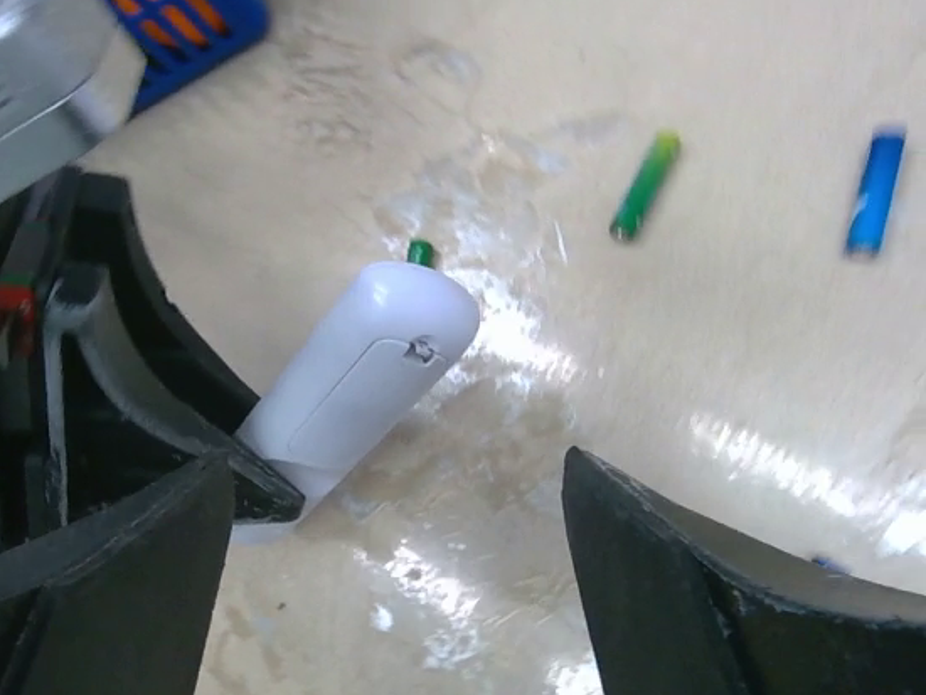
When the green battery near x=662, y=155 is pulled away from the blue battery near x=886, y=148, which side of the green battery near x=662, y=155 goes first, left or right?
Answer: left
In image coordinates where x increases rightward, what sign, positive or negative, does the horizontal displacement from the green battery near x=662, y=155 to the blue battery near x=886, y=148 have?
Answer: positive
